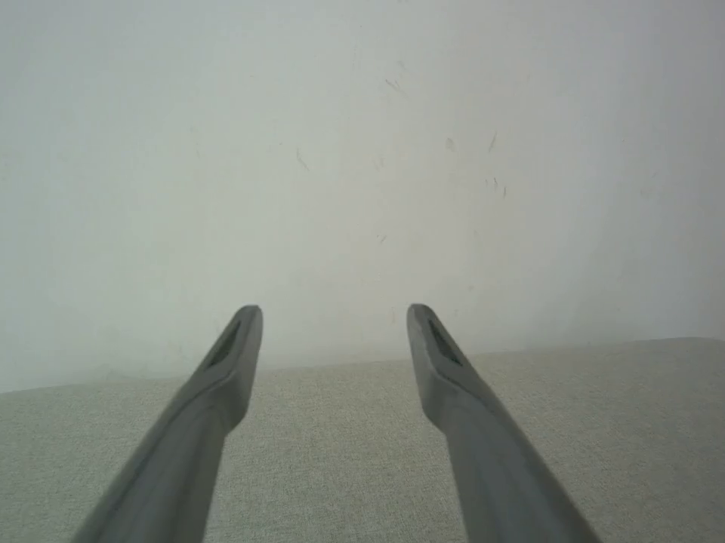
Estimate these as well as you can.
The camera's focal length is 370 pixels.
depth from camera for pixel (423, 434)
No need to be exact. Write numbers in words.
Thirty-three centimetres.

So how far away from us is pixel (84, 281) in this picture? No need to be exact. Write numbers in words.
Forty-eight centimetres.

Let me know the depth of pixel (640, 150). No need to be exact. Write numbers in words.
Fifty-eight centimetres.

